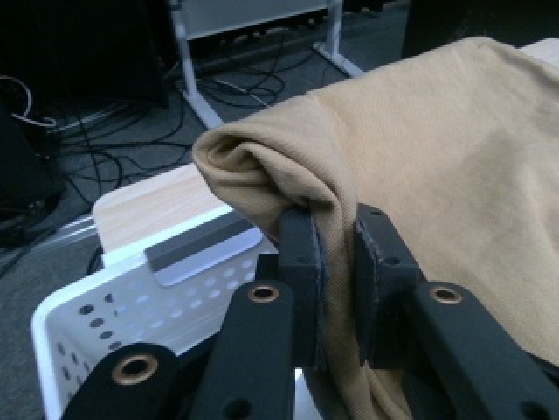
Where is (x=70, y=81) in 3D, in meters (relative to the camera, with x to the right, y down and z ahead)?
(-0.773, -0.477, 1.438)

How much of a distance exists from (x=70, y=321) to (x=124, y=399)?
0.680 feet

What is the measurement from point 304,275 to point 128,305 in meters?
0.205

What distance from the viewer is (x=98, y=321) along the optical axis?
240 mm

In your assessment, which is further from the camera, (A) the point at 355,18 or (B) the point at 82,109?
(A) the point at 355,18

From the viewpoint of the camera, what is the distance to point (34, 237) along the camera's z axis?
1.200 meters

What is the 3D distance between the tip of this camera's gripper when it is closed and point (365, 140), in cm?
4.1

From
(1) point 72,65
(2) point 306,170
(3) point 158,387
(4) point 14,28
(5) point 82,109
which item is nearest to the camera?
(3) point 158,387

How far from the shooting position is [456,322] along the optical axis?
0.195 feet

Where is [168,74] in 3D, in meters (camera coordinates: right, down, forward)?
(-0.503, -0.618, 1.751)

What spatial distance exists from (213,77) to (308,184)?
183.1 centimetres

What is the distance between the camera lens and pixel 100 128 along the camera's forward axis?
61.66 inches

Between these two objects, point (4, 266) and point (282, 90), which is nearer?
point (4, 266)

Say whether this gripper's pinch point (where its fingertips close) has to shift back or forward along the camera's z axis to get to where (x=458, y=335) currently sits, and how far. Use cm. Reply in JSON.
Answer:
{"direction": "back", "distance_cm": 5.7}

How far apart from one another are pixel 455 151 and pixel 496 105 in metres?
0.040

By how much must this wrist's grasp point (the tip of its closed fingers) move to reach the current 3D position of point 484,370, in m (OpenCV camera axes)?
(0.013, 0.014, -0.063)

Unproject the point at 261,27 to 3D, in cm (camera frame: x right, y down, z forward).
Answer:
(-9.5, -96.9, 201.3)

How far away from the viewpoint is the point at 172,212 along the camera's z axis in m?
0.399

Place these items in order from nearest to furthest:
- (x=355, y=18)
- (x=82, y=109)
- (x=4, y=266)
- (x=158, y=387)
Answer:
1. (x=158, y=387)
2. (x=4, y=266)
3. (x=82, y=109)
4. (x=355, y=18)

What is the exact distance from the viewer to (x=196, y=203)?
40.6 centimetres

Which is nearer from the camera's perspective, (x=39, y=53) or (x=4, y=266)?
(x=4, y=266)

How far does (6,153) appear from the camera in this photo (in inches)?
42.80

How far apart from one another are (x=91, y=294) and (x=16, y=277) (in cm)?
110.9

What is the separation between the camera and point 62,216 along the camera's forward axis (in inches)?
49.87

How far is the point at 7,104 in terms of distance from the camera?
1.268m

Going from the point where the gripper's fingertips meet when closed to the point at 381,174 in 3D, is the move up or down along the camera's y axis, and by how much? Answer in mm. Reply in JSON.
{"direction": "up", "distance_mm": 20}

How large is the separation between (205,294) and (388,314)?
8.73 inches
